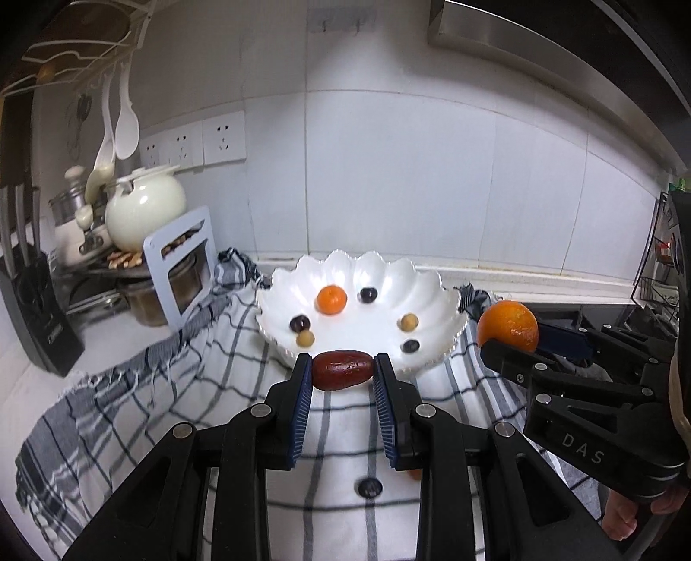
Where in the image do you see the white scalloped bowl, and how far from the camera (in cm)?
(427, 284), 41.4 cm

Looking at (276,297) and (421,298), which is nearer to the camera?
(276,297)

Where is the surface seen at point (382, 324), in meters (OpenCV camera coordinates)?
(0.061, 0.048, 0.397)

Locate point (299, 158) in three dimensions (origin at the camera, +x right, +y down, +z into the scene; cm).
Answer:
(-7.1, -22.6, 40.3)

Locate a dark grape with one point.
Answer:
[369, 486]

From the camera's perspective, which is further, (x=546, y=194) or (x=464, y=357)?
(x=546, y=194)

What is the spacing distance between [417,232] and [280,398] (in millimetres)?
434

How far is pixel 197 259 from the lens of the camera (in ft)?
1.442

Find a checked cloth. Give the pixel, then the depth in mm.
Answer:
[143,414], 232 mm

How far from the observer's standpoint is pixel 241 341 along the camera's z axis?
367 mm

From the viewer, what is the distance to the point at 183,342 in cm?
33.5

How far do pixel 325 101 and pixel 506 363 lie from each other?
0.432 metres

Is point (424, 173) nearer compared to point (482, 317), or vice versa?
point (482, 317)

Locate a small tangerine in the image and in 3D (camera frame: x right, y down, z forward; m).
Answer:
(331, 299), at (-0.016, 0.010, 0.399)

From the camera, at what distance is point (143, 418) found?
0.227 m

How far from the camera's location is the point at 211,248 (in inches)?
17.82

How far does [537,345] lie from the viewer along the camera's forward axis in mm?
145

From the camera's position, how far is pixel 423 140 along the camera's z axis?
37.4 centimetres

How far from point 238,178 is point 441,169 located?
1.176 feet

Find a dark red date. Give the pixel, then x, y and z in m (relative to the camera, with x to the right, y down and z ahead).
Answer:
(343,368), at (0.000, 0.033, 0.113)

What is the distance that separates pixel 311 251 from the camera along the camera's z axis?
0.495m

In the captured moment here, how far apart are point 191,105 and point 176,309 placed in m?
0.372
